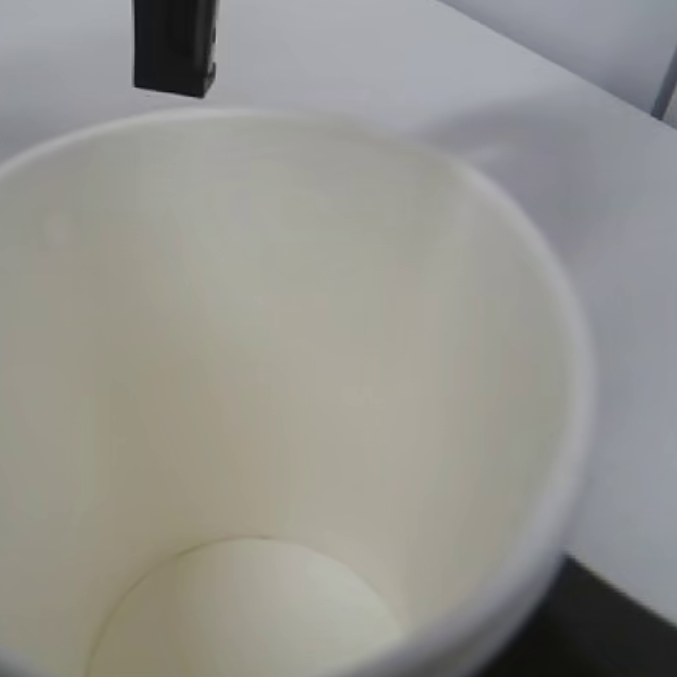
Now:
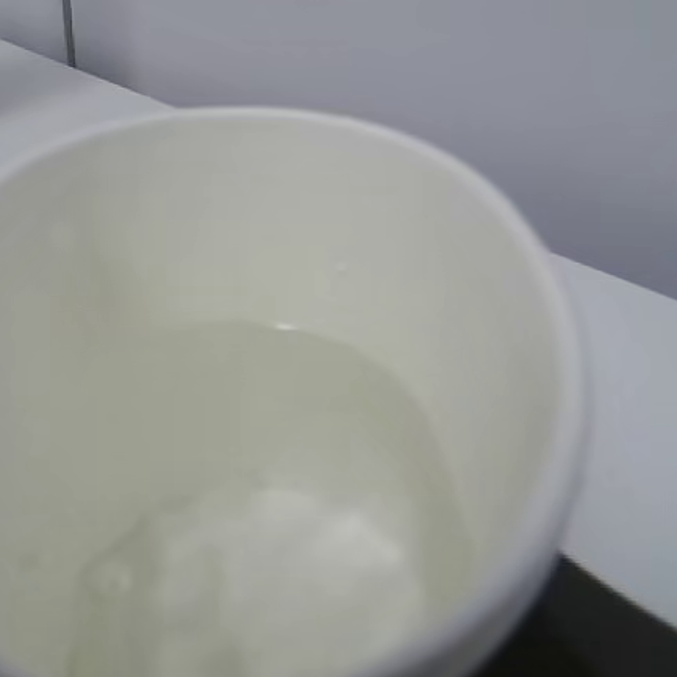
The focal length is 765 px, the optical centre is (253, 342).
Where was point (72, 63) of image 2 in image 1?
[659, 113]
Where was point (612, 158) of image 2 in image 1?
out of view
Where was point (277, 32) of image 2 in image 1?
out of view
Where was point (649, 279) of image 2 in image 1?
out of view
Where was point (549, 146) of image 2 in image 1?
out of view
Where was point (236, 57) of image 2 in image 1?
out of view
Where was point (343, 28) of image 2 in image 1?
out of view
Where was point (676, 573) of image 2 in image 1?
out of view
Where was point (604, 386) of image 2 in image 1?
out of view
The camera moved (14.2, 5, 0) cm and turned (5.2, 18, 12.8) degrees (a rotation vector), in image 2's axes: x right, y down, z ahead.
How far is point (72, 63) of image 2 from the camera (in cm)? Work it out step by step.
In image 1: (659, 113)
Lens distortion: small
Corrected for the turn = (659, 113) rotated by (-5.2, -18, -12.8) degrees = (339, 155)
Disparity in x = 339 - 72 = 267 px
Pixels from centre = 339 - 253 = 86 px
Depth = (focal length * move right - pixels from centre * move ahead) / disparity = (765 * 14.2 - 86 * 0) / 267 = (10863 - 0) / 267 = 10863 / 267 = 40.7 cm
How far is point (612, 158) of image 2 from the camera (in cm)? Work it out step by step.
In image 1: out of view, so can't triangulate
Estimated depth ≈ 26.6 cm
